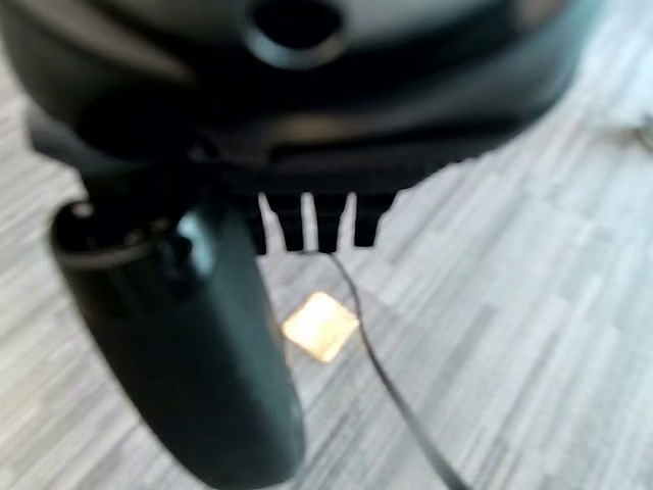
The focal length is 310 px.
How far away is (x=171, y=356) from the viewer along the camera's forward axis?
0.263 feet

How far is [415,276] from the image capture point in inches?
27.40

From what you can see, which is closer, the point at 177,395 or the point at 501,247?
the point at 177,395

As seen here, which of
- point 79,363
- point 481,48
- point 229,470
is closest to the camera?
point 481,48

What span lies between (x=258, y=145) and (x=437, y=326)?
0.65 meters

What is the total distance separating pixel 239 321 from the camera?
0.09m

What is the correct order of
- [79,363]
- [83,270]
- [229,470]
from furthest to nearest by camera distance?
[79,363]
[229,470]
[83,270]

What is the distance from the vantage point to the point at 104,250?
0.07m

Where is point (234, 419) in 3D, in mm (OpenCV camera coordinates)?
(-27, 49, 93)

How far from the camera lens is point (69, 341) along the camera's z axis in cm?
67.4

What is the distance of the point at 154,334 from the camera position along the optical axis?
0.253ft

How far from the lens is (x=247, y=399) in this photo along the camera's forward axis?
0.302 ft

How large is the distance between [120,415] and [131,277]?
2.288 feet

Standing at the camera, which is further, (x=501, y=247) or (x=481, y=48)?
(x=501, y=247)

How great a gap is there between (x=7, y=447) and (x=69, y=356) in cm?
19.2

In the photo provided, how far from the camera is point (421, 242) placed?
73.6 centimetres

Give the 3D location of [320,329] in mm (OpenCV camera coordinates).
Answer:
(-9, 152, 640)

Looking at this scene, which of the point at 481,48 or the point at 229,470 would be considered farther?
the point at 229,470

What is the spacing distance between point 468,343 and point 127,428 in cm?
68.0

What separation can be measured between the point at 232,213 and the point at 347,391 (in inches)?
22.36

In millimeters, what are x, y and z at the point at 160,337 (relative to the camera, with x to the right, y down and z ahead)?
(-41, 20, 77)

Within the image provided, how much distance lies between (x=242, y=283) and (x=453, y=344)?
0.62 metres

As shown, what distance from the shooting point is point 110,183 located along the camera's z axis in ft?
0.25
